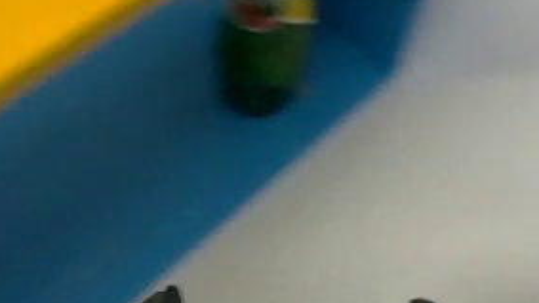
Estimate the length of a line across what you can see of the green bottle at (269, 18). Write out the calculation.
Actual size ≈ 5.6 cm
Opposite edges: (226, 10), (309, 27)
Size in the image = √((309 - 226)² + (27 - 10)²) = 85 px
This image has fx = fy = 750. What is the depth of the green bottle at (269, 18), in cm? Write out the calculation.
Depth = focal length × actual size / size in the image = 750 × 5.6 / 85 = 49.4 cm
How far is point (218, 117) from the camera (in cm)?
57.9
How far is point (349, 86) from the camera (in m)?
0.612
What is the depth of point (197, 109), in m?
0.579
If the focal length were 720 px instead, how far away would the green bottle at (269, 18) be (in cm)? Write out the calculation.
Depth = focal length × actual size / size in the image = 720 × 5.6 / 85 = 47.4 cm
